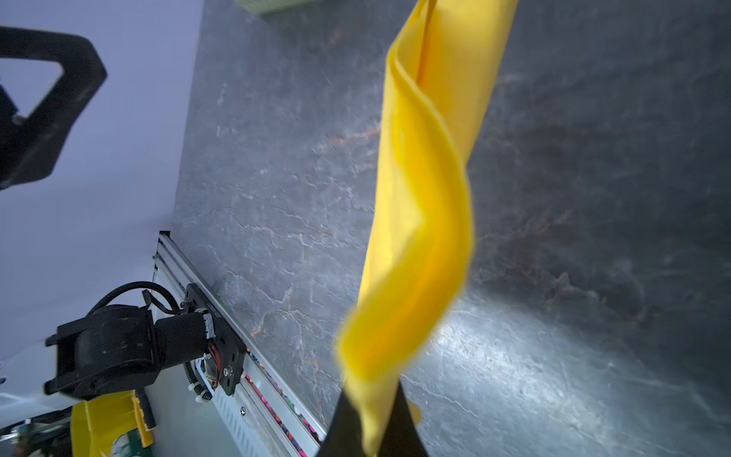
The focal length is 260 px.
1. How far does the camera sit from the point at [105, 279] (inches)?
20.9 inches, roughly.
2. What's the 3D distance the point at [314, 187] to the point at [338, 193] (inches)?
Estimated: 1.4 inches.
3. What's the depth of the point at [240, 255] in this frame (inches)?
It's about 14.0 inches away.
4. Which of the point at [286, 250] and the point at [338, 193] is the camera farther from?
The farther one is the point at [286, 250].
